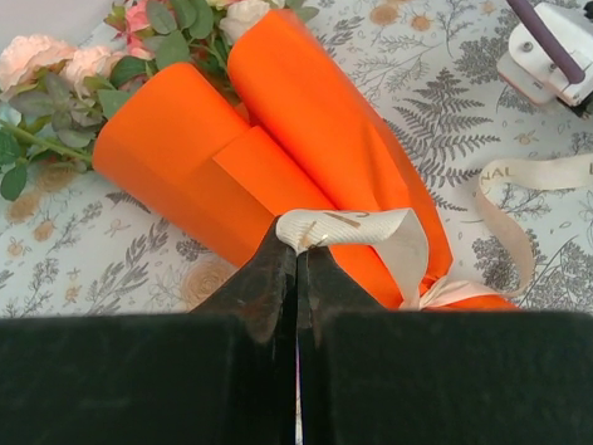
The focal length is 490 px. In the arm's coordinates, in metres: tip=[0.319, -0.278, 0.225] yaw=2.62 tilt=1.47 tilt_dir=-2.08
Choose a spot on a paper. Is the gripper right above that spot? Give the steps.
Paper: at (274, 155)
Where the gripper would land: (356, 377)
Error right in the picture ≈ -0.037 m
Error up in the picture ≈ 0.115 m
Picture right, in the arm's axes = (cos(yaw), sin(yaw)) = (cos(2.62), sin(2.62)) = (-0.867, 0.498)
Picture up, in the arm's axes = (-sin(yaw), cos(yaw)) = (-0.498, -0.867)
Move = error right · picture right + error up · picture up = -0.037 · (-0.867, 0.498) + 0.115 · (-0.498, -0.867) = (-0.025, -0.118) m
Goal = tip + move = (0.319, -0.278) + (-0.025, -0.118) = (0.294, -0.396) m
Distance to move = √((-0.025)² + (-0.118)²) = 0.121 m
Lined up (within 0.02 m)? 0.121 ≥ 0.02, so no
